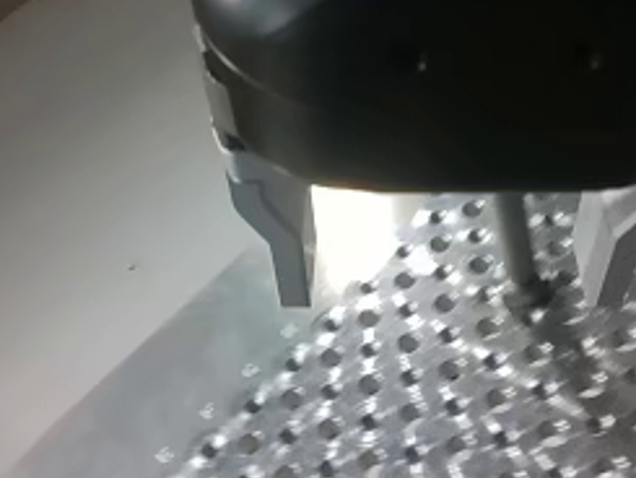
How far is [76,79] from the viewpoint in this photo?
6.472ft

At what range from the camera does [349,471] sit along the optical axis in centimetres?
24.7

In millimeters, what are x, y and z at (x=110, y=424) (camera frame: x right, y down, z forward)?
(-75, 68, 294)

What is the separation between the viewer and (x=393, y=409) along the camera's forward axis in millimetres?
257

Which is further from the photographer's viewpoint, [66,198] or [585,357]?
[66,198]

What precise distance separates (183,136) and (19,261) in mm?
394

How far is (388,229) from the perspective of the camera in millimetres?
311

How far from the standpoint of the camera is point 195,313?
31.6 cm

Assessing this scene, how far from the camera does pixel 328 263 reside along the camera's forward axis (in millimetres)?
310

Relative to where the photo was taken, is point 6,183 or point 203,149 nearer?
point 203,149

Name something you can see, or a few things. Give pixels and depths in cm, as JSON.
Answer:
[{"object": "thin post", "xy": [512, 245], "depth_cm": 24.9}]

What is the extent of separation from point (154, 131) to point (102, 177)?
149 mm

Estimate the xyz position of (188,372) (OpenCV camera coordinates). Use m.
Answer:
(-0.048, 0.050, 0.297)

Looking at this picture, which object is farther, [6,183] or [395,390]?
[6,183]

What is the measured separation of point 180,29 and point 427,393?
1.843 metres

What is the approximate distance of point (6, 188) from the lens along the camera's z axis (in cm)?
174.1

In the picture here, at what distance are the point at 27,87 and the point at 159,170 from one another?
63.5 cm

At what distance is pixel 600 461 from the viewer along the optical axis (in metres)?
0.222
